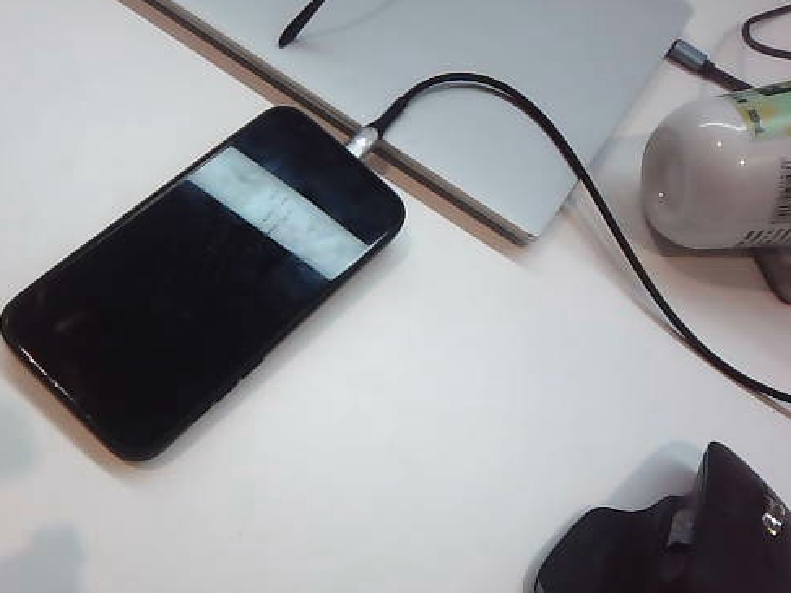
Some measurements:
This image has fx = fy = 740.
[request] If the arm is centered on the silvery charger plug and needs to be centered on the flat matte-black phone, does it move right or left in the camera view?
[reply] left
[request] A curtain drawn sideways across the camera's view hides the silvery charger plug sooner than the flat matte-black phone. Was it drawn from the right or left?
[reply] right
